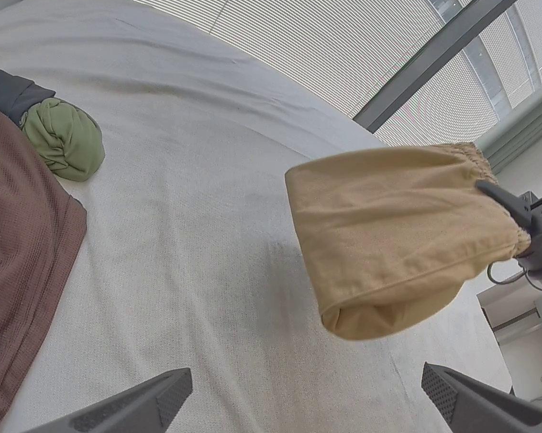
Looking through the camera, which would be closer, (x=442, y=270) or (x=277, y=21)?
(x=442, y=270)

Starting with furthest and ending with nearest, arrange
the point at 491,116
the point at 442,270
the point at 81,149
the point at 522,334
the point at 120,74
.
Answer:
1. the point at 522,334
2. the point at 491,116
3. the point at 120,74
4. the point at 81,149
5. the point at 442,270

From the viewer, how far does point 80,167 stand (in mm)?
265

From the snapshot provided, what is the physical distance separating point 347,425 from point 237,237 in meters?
0.30

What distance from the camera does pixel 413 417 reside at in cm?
29.3

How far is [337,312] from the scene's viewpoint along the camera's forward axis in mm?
166

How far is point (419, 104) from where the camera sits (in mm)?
1259

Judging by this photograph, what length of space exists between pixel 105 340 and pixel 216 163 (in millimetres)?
314

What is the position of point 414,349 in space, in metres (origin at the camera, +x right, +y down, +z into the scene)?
(0.283, 0.263, 0.399)

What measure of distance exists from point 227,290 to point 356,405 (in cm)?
24.3

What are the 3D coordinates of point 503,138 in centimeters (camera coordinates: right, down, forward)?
(157.7, -60.0, 125.2)

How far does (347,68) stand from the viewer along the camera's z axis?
3.925ft

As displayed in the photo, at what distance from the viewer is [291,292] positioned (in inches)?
13.62

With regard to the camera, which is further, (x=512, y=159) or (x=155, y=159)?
(x=512, y=159)

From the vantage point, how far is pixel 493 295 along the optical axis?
1541 millimetres

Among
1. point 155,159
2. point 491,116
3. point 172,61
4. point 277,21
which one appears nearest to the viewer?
point 155,159

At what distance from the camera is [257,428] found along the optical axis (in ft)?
0.66

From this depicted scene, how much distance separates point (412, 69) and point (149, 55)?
1.30 metres

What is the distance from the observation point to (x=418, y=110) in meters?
1.29

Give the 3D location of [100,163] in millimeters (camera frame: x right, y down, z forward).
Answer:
(-218, -71, 288)

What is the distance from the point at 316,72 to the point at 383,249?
51.39 inches

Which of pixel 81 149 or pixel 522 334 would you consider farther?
pixel 522 334

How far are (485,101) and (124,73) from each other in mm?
1866
